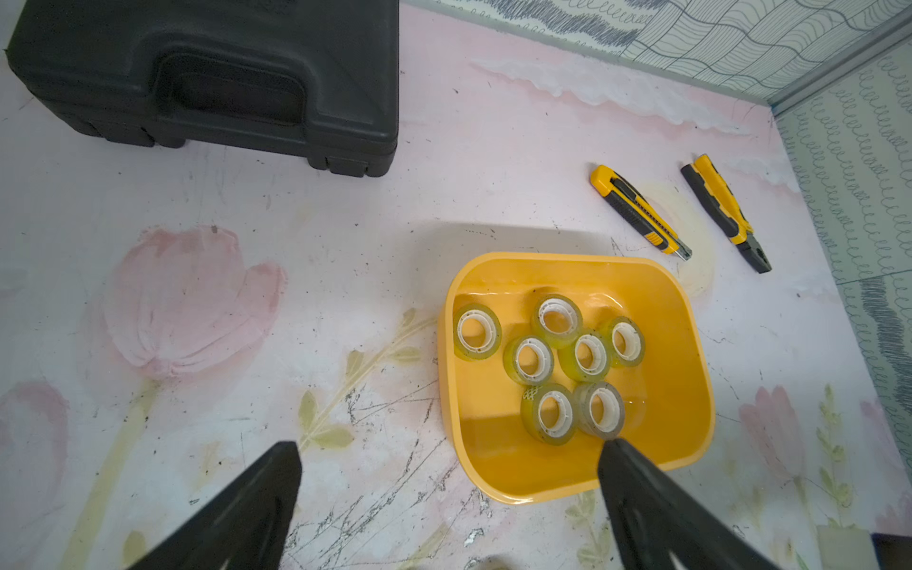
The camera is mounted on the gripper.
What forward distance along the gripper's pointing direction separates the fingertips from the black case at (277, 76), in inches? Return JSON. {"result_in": 8}
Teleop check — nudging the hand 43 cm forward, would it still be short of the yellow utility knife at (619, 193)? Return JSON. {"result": false}
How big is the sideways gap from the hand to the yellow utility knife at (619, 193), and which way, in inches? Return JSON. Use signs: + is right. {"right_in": 8}
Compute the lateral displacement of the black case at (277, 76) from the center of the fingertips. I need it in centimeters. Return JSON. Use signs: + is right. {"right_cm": -13}
